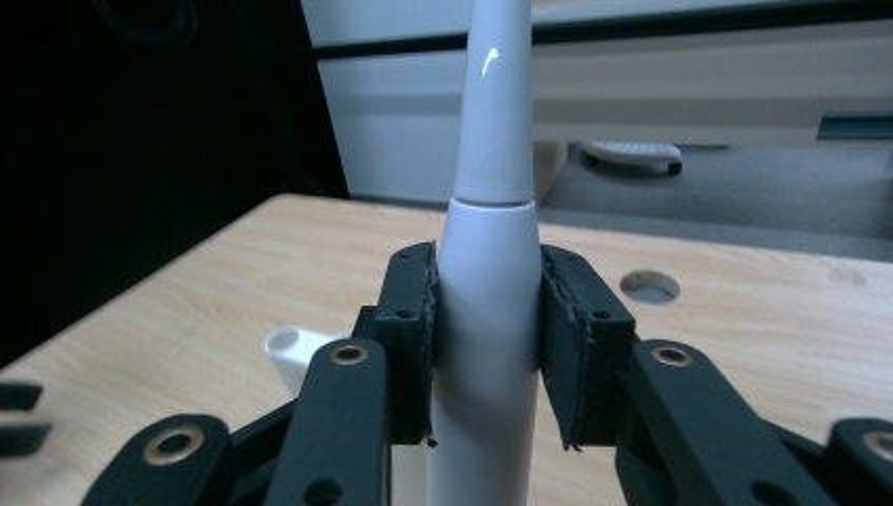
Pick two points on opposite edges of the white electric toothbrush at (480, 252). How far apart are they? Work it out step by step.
True size: about 2.0 cm
Endpoints: (439, 251), (540, 255)
Size in the image = sqrt((540 - 439)^2 + (255 - 251)^2) = 101 px
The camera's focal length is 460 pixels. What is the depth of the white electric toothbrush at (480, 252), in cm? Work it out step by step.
Depth = focal length * true size / size in the image = 460 * 2.0 / 101 = 9.1 cm
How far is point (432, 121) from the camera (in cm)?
151.5
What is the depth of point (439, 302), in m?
0.093
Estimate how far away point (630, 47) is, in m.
1.206
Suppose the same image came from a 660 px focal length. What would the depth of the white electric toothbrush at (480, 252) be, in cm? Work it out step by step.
Depth = focal length * true size / size in the image = 660 * 2.0 / 101 = 13.1 cm
